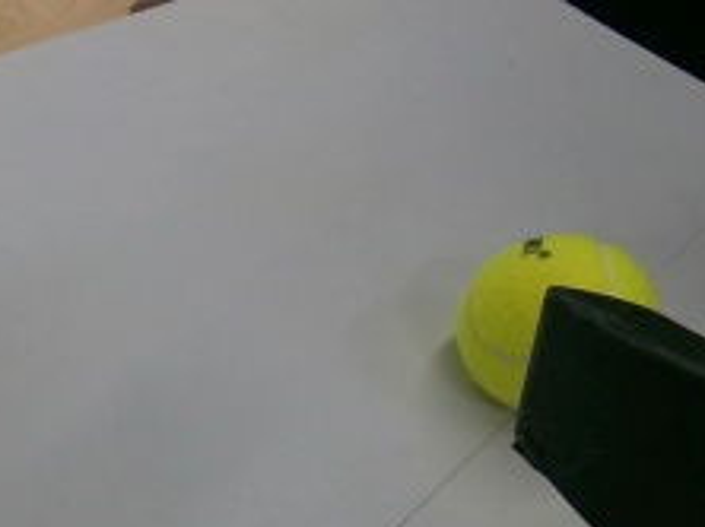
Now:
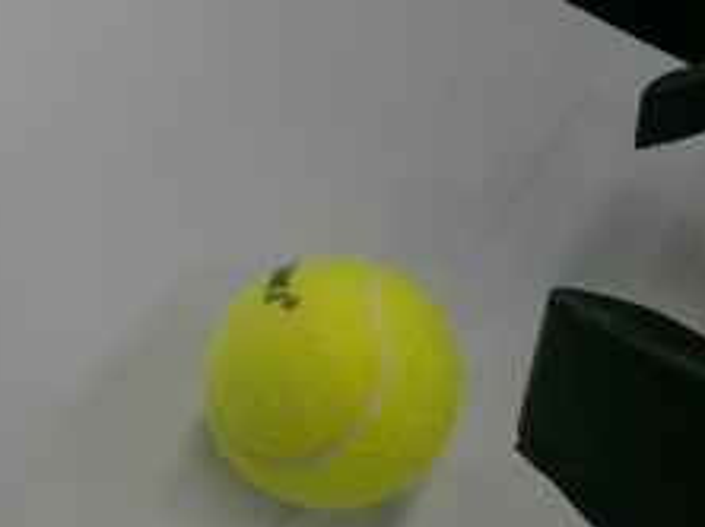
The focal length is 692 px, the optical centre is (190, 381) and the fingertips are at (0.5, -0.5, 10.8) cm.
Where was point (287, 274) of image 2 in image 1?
[539, 240]
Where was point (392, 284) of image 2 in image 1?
[618, 254]
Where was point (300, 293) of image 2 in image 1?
[552, 249]
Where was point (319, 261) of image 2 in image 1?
[562, 235]
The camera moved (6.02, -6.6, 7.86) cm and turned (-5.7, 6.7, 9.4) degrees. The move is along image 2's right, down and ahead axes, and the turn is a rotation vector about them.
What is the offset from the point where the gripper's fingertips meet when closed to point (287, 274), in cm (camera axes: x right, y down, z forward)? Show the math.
Match in image 1: (539, 240)
Lens distortion: small
With the camera's turn undone = (539, 240) rotated by (5.7, -6.7, -9.4) degrees = (419, 127)
Parallax in y = 127 − 274 = -147 px
Pixels from centre = 127 − 381 = -254 px
Depth = (focal length × move down − pixels from centre × move ahead) / parallax = (692 × (-6.6) − (-254) × 7.86) / (-147) = (-4567.2 − (-1996.44)) / (-147) = -2570.76 / (-147) = 17.5 cm
Right of the camera = (x − centre x) × depth / focal length = (287 − 190) × 17.5 / 692 = 2.5 cm
Down from the camera = (y − centre y) × depth / focal length = (274 − 381) × 17.5 / 692 = -2.7 cm
Offset = (right, down, depth) − fingertips = (2.5, -2.7, 17.5) − (0.5, -0.5, 10.8) = (2.0, -2.2, 6.7) cm
Between the fingers? no
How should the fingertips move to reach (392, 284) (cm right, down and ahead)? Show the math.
Match in image 1: (618, 254)
Lens distortion: small
With the camera's turn undone = (618, 254) rotated by (5.7, -6.7, -9.4) degrees = (493, 131)
Parallax in y = 131 − 284 = -153 px
Pixels from centre = 131 − 381 = -250 px
Depth = (focal length × move down − pixels from centre × move ahead) / parallax = (692 × (-6.6) − (-250) × 7.86) / (-153) = (-4567.2 − (-1965)) / (-153) = -2602.2 / (-153) = 17.0 cm
Right of the camera = (x − centre x) × depth / focal length = (392 − 190) × 17.0 / 692 = 5.0 cm
Down from the camera = (y − centre y) × depth / focal length = (284 − 381) × 17.0 / 692 = -2.4 cm
Offset = (right, down, depth) − fingertips = (5.0, -2.4, 17.0) − (0.5, -0.5, 10.8) = (4.5, -1.9, 6.2) cm
Between the fingers? no
